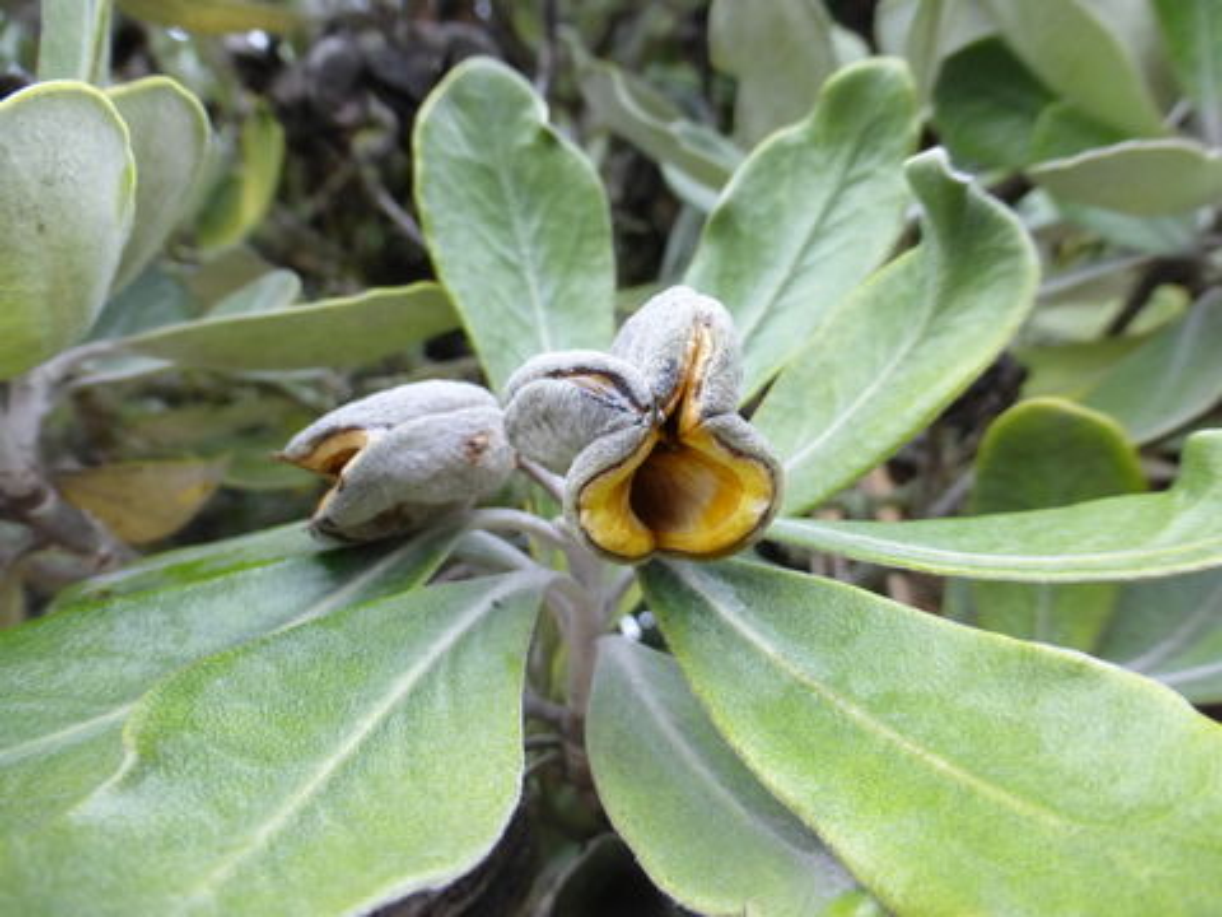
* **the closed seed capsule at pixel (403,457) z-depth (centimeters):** 16.0
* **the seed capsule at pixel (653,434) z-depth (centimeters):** 14.6
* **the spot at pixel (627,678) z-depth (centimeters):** 16.9
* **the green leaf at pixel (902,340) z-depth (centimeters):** 17.8
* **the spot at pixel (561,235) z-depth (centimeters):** 20.0
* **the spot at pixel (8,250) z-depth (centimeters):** 14.8
